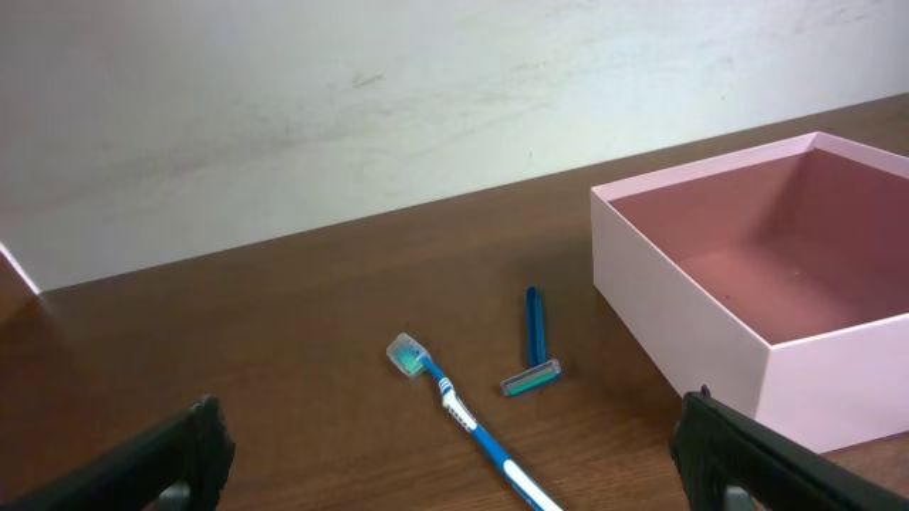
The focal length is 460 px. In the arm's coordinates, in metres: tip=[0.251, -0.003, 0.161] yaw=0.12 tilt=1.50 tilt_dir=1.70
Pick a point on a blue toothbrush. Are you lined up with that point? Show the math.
Blue toothbrush: at (408, 354)
Going straight down, the gripper lands: below the picture
Error right in the picture ~ -0.066 m
Error up in the picture ~ 0.203 m
Picture right, in the arm's axes = (cos(yaw), sin(yaw)) = (cos(0.12), sin(0.12)) = (0.993, 0.120)
Picture up, in the arm's axes = (-sin(yaw), cos(yaw)) = (-0.120, 0.993)
Move = error right * picture right + error up * picture up = -0.066 * (0.993, 0.120) + 0.203 * (-0.120, 0.993) = (-0.090, 0.194) m
New position = tip + move = (0.251, -0.003) + (-0.090, 0.194) = (0.161, 0.191) m
Distance to move = sqrt((-0.090)**2 + 0.194**2) = 0.214 m
Lined up (within 0.02 m)? 0.214 >= 0.02, so no
